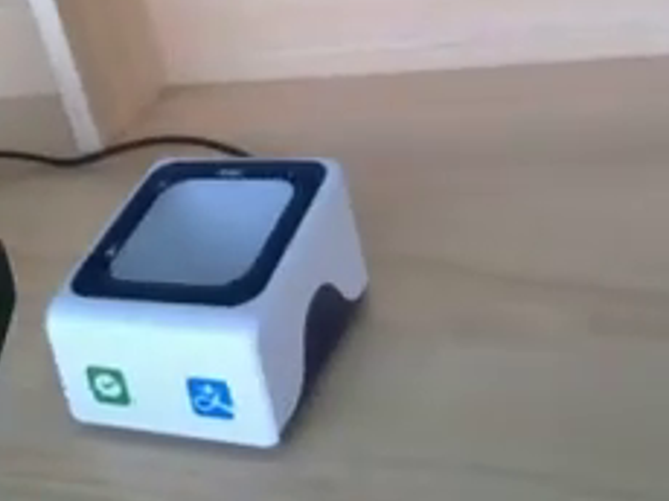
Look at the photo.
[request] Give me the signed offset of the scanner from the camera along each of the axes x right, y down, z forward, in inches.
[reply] (-1.7, -0.2, 14.1)
